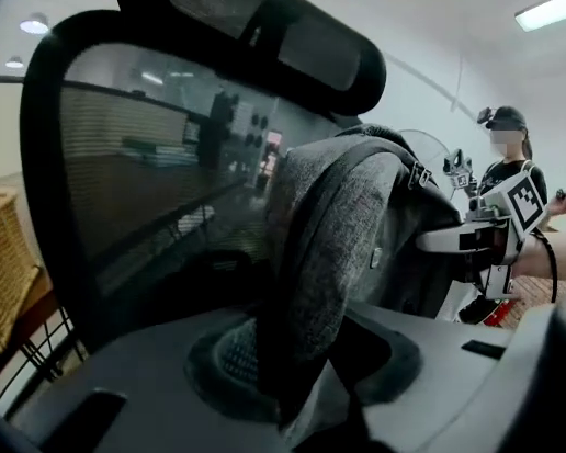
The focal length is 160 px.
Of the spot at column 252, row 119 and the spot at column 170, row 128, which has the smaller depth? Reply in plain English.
Pretty sure it's the spot at column 170, row 128.

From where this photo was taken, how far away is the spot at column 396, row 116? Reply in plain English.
It's about 1.191 meters away.

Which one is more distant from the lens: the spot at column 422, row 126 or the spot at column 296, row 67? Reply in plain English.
The spot at column 422, row 126 is the more distant one.

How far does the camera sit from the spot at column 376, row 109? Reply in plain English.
Somewhere near 1.205 meters.

